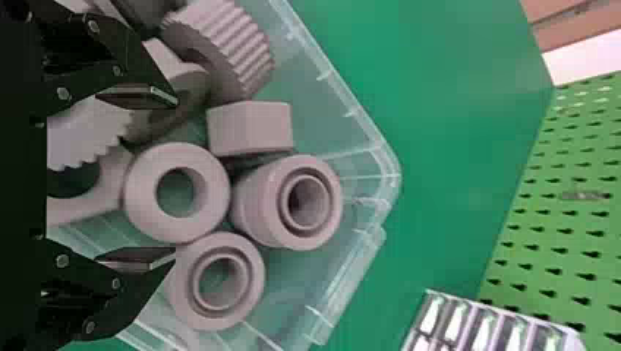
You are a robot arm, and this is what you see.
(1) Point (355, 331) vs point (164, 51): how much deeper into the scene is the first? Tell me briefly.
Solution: By about 21.3 cm.
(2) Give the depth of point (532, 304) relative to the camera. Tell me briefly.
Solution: The camera is 59.9 cm from point (532, 304).
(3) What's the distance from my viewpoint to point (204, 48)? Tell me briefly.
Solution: Depth: 28.6 cm.
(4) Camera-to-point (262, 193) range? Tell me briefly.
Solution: Approximately 30.2 cm.
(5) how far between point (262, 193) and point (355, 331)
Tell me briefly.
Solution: 31.5 cm
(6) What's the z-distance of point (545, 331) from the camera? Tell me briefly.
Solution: The depth is 42.6 cm.
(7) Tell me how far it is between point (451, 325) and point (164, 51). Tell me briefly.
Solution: 55.0 cm
